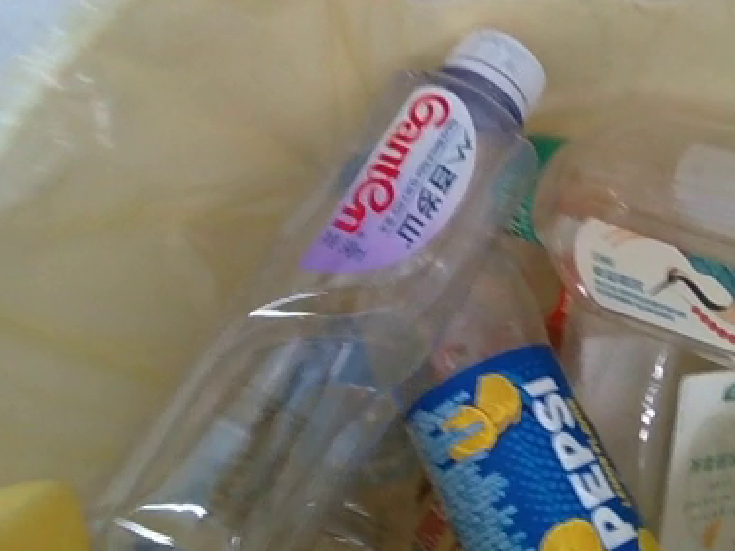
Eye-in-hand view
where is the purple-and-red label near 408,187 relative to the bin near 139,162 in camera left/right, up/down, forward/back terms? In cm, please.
Right 6.8 cm, then down 0.6 cm, then forward 1.7 cm.
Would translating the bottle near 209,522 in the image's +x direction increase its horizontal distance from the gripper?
Nope.
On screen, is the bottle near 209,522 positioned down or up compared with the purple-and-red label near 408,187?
Down.
